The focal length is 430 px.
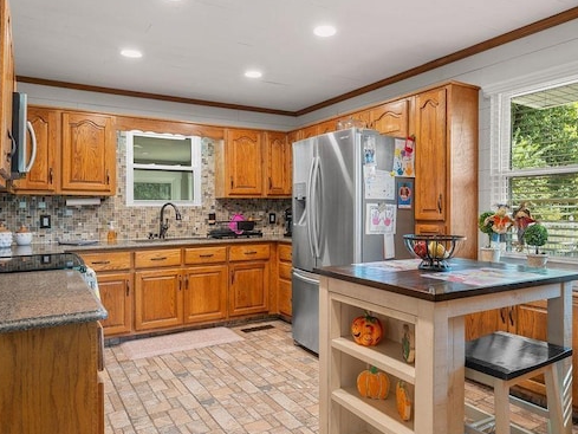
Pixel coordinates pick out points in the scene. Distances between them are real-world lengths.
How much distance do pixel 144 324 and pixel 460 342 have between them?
3400mm

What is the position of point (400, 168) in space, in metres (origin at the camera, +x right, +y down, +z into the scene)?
(0.92, -0.40, 3.57)

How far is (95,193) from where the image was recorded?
14.6ft

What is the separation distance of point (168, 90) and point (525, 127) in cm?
352

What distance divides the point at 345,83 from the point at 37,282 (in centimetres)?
344

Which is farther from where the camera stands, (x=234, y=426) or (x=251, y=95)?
(x=251, y=95)

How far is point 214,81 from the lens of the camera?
442 cm

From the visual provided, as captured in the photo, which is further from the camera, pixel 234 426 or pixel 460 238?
pixel 234 426

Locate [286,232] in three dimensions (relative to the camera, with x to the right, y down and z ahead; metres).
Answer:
(-0.03, 0.20, 5.65)

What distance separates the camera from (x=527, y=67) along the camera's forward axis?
10.2 feet

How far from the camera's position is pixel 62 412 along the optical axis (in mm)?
1427

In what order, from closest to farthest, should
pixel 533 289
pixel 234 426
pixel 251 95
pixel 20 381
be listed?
pixel 20 381 < pixel 533 289 < pixel 234 426 < pixel 251 95

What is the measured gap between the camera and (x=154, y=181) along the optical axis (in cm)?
506

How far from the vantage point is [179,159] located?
519 cm

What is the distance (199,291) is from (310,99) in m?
2.55

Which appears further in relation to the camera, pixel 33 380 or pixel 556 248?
pixel 556 248

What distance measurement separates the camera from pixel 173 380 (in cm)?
329

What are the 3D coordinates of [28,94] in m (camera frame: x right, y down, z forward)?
(-2.52, -1.19, 4.33)

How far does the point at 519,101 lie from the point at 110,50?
324 cm

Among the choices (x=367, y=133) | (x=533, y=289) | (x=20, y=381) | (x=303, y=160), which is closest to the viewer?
(x=20, y=381)

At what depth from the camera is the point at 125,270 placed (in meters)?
4.20

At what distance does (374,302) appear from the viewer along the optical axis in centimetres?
190

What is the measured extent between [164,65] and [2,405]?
3248 millimetres
